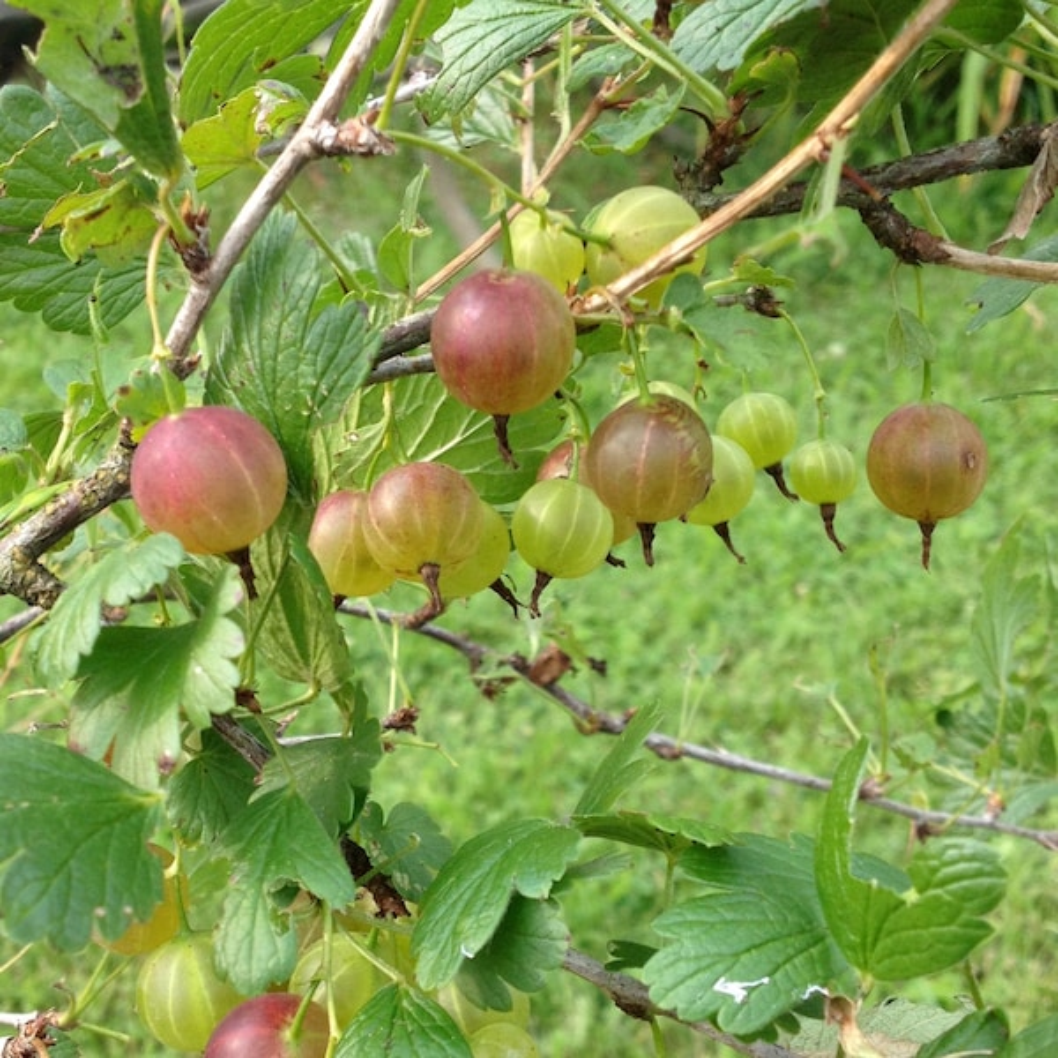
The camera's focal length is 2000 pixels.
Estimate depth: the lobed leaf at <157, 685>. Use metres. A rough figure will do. about 0.23 m
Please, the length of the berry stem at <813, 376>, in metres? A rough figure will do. about 0.02 m
